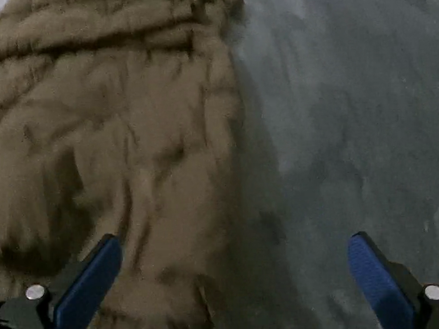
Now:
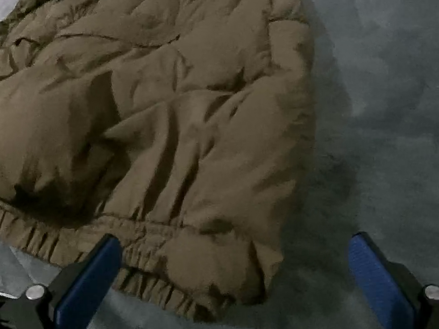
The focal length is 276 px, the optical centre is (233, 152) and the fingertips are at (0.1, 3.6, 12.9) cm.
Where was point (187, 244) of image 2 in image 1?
[145, 289]
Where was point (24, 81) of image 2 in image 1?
out of view
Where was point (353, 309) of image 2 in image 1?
out of view
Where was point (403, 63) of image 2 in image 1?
[330, 119]
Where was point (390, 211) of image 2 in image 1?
[316, 251]
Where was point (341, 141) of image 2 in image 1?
[269, 196]
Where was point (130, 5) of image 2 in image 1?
[84, 72]
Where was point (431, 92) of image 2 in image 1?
[355, 141]
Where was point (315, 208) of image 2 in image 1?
[247, 255]
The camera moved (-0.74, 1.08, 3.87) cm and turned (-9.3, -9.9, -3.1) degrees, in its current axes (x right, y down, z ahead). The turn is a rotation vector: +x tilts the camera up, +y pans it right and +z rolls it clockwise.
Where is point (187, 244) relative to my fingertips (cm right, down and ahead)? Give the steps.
In image 1: (145, 289)
Lens distortion: too large to triangulate
Estimated depth ≈ 13.5 cm
Right of the camera ≈ -2.4 cm
Down from the camera ≈ 4.7 cm
From the fingertips = (right, down, depth) - fingertips = (-2.4, 4.7, 13.5) - (0.1, 3.6, 12.9) = (-2.5, 1.1, 0.6) cm
Between the fingers? maybe
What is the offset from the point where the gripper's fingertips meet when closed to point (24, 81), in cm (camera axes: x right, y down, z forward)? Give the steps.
In image 1: out of view, so can't triangulate
Estimated depth ≈ 15.4 cm
Right of the camera ≈ -15.4 cm
Down from the camera ≈ -5.2 cm
From the fingertips = (right, down, depth) - fingertips = (-15.4, -5.2, 15.4) - (0.1, 3.6, 12.9) = (-15.5, -8.8, 2.5) cm
Between the fingers? no
